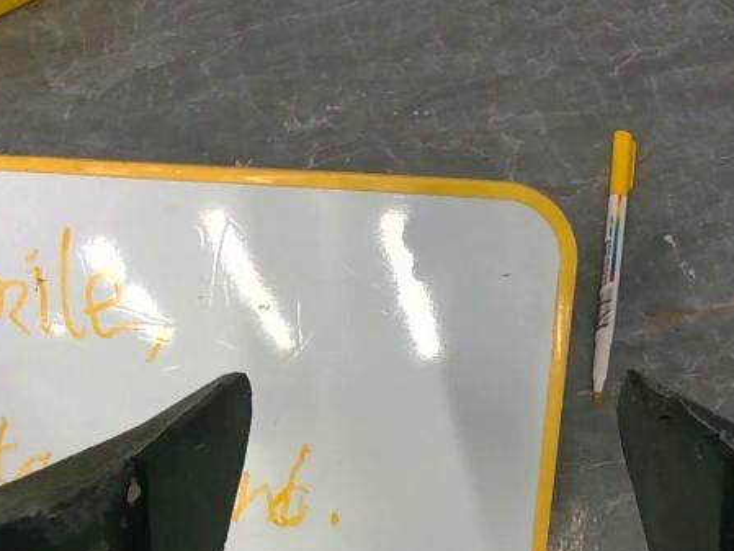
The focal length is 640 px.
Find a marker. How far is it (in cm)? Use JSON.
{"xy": [622, 169], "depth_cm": 39.6}
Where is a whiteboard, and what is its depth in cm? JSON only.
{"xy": [389, 311], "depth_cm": 23.4}
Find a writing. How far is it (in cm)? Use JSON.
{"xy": [8, 295], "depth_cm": 26.1}
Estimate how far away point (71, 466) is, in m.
0.093
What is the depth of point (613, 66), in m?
0.424
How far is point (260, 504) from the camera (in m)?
0.274
